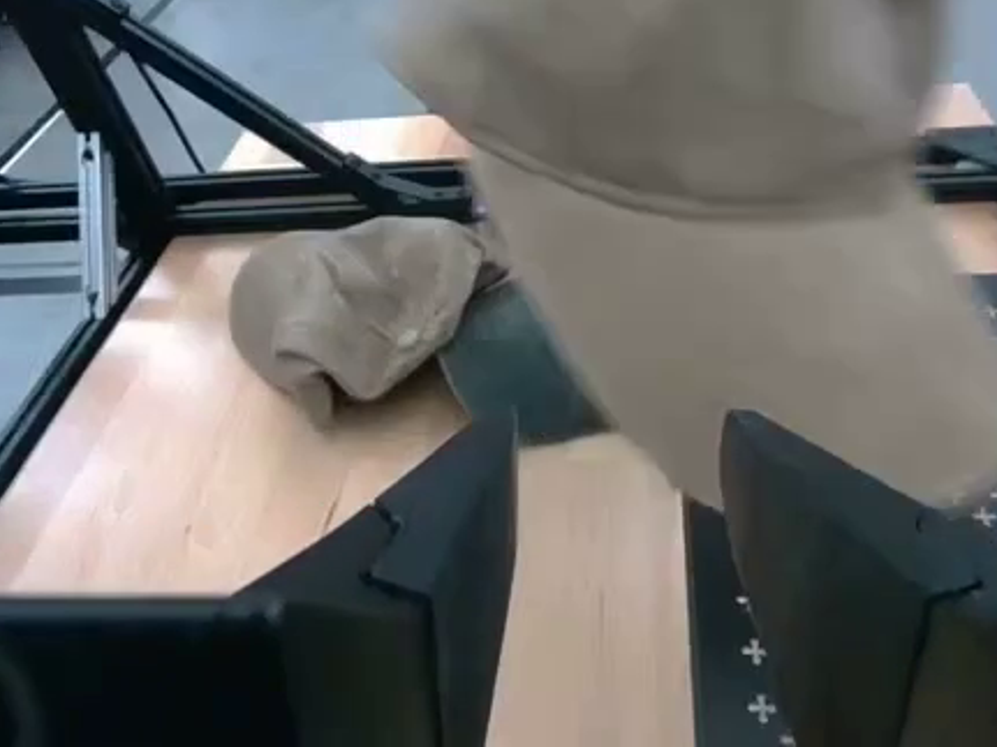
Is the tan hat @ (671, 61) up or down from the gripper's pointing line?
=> Up
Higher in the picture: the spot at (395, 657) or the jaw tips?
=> The jaw tips
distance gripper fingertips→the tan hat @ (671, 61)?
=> ~6.8 cm
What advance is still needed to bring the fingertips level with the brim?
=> ~3.0 cm
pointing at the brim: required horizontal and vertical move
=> Right 3.4 cm, then up 1.0 cm
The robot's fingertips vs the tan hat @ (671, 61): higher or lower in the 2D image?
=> Lower
